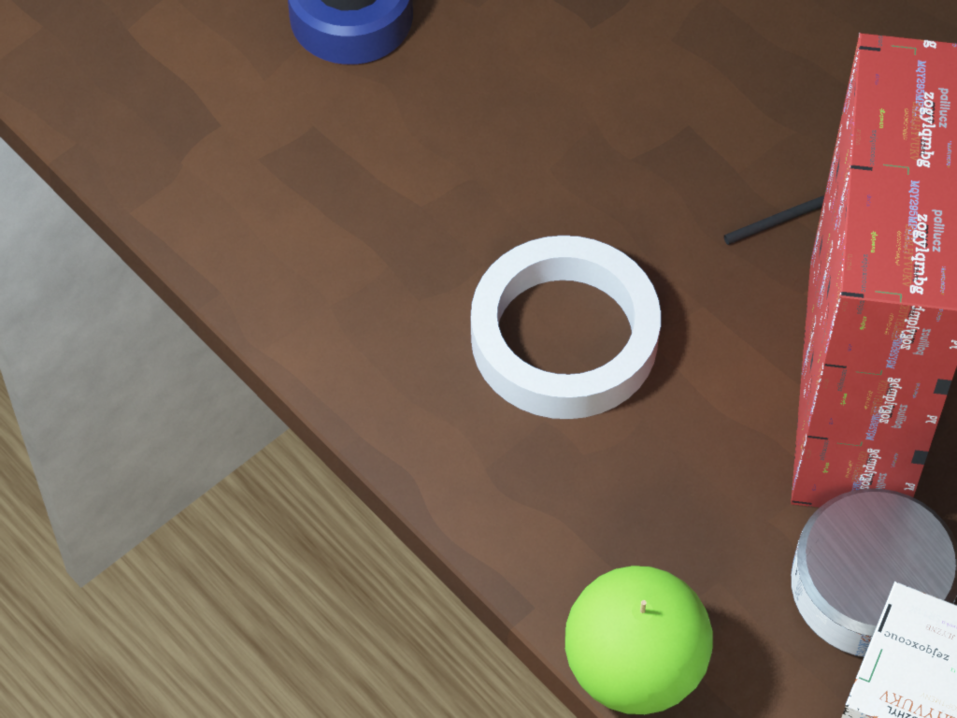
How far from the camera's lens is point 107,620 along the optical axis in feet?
6.953

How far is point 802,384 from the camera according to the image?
135.0 centimetres

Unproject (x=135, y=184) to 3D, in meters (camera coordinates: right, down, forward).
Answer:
(-0.199, -0.101, 1.434)

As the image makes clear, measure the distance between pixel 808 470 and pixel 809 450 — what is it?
2.2cm

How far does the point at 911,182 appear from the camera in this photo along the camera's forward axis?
3.869 feet

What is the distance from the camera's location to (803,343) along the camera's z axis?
1.379 metres

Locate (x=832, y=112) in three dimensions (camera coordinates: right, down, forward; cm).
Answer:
(20.8, -14.5, 146.0)

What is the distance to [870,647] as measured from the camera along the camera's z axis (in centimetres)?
108.5

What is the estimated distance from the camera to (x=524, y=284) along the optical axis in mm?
1391

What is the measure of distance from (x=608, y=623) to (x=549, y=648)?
2.87 inches

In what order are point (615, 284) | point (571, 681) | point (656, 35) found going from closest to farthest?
1. point (571, 681)
2. point (615, 284)
3. point (656, 35)

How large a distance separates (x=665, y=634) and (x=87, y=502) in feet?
3.014

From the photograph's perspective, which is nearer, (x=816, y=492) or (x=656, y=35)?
(x=816, y=492)

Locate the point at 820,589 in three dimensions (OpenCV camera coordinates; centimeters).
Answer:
(17.4, 11.8, 126.4)

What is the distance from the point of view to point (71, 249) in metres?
1.762

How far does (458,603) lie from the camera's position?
2.127m

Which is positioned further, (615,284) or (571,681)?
(615,284)

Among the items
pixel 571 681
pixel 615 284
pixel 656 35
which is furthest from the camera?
pixel 656 35

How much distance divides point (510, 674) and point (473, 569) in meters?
0.801

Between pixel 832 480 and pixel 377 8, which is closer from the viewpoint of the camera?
pixel 832 480

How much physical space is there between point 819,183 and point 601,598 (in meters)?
0.330

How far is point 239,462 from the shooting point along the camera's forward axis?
219.0cm

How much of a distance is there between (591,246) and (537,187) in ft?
0.222
